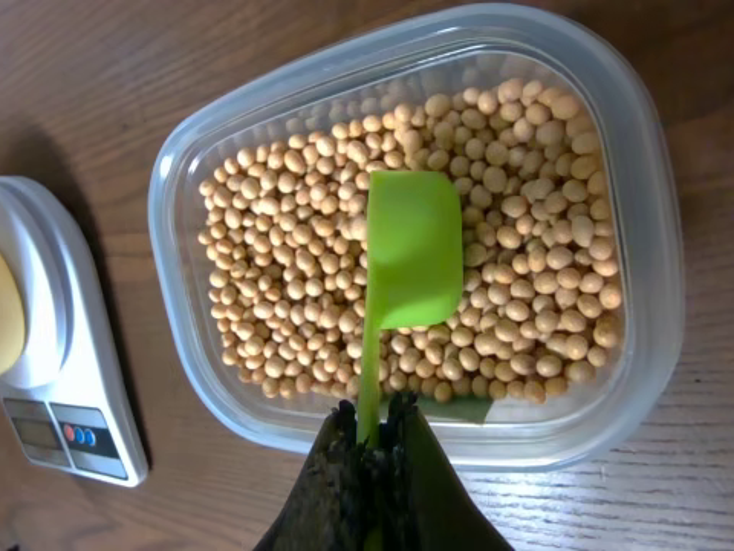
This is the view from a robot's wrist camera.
Q1. Pixel (x=101, y=253) is less than 490 millimeters from camera, true?
A1. Yes

Q2. dist pixel (x=104, y=516) to pixel (x=390, y=43)? A rough figure will do.
A2. Roughly 421 millimeters in a straight line.

Q3. Pixel (x=104, y=516) closer than 230 millimeters to the lens?
A3. No

Q4. how far is it pixel (x=364, y=83) to pixel (x=490, y=68)
A rough figure will do.
A4. It's about 34 millimeters.

